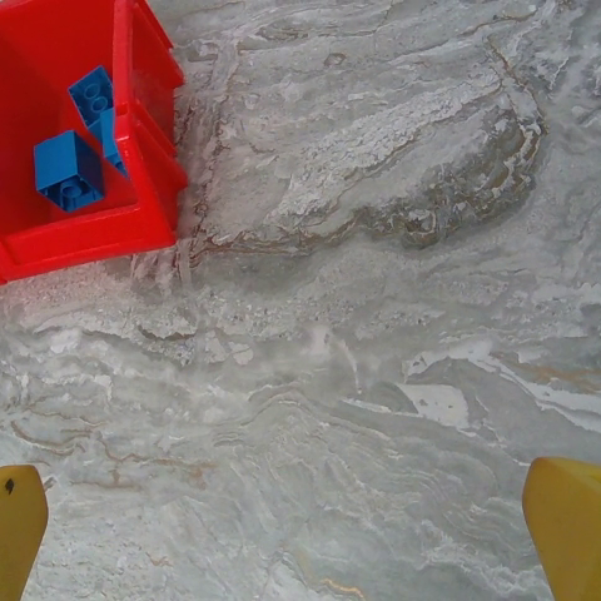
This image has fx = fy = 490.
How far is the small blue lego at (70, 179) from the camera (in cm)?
31.8
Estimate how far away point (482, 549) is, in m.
0.221
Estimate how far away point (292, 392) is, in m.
0.268
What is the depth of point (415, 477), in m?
0.238
